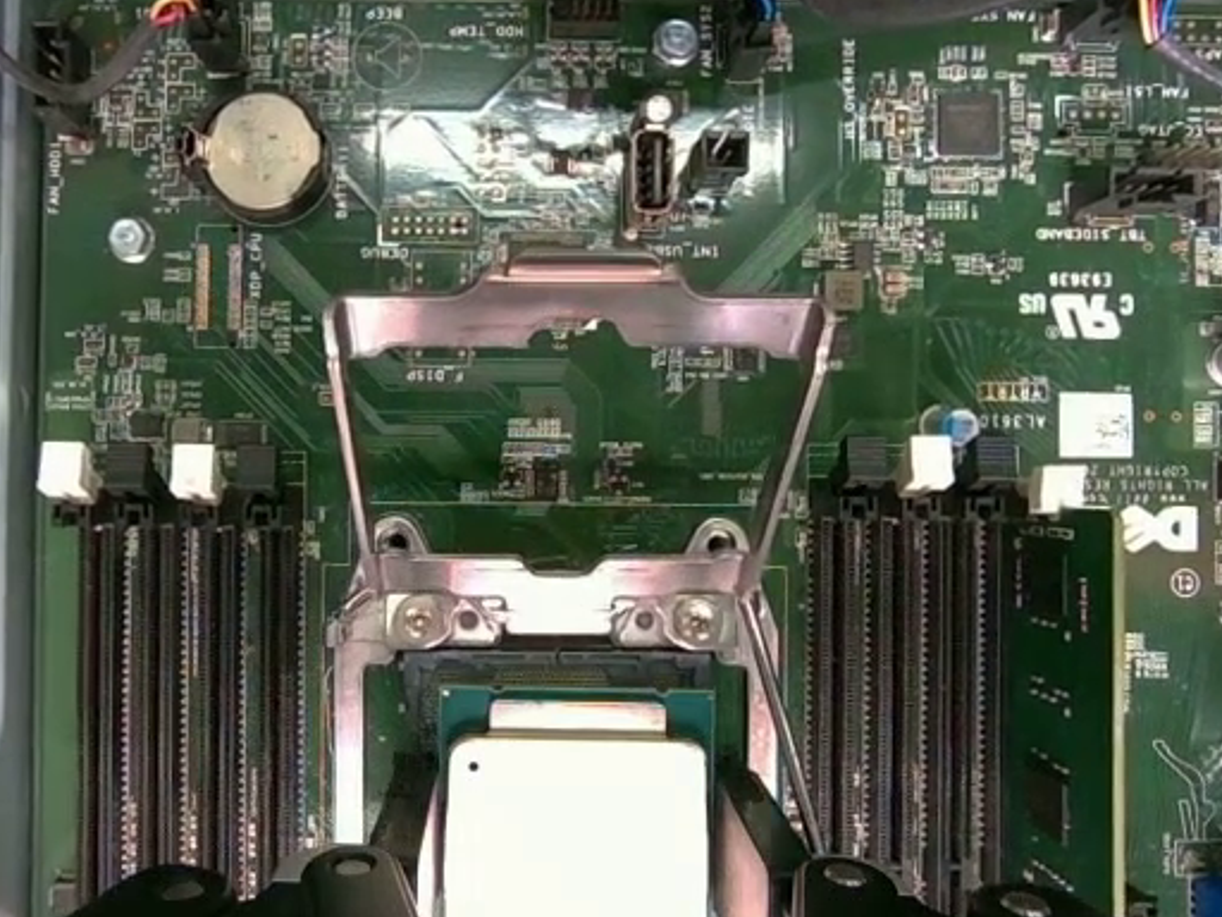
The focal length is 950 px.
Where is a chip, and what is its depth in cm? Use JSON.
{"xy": [965, 113], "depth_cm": 16.5}
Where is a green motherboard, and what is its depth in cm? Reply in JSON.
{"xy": [1034, 225], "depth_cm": 16.5}
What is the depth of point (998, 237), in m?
0.165
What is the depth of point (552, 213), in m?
0.165
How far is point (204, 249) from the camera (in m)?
0.164
